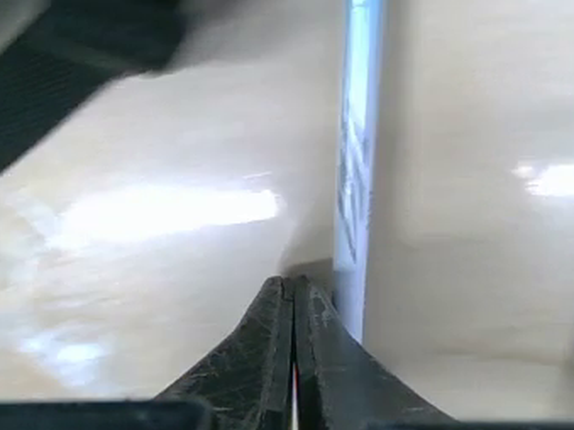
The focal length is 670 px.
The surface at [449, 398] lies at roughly 15.5 centimeters from the camera.
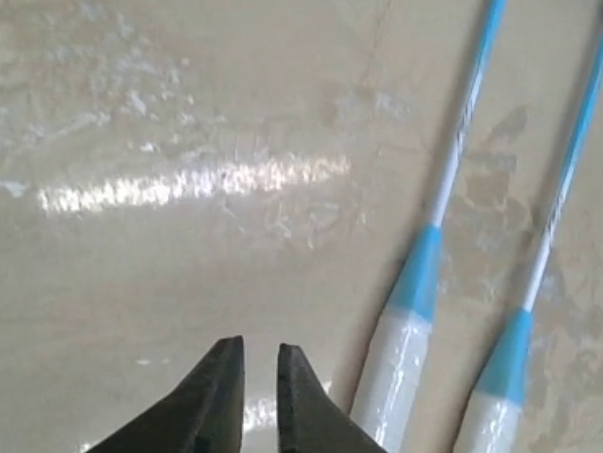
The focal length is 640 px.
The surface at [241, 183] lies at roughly 27.9 centimeters from the camera.
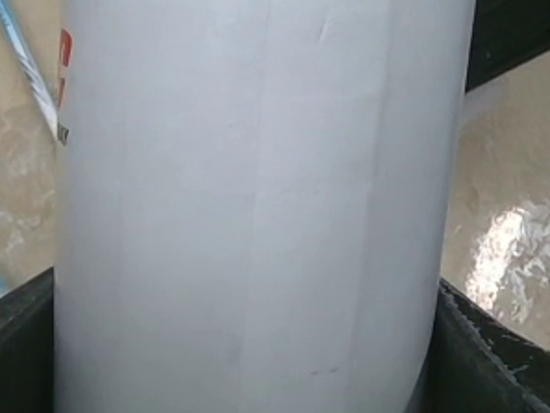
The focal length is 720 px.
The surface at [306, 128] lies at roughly 8.9 centimeters from the camera.
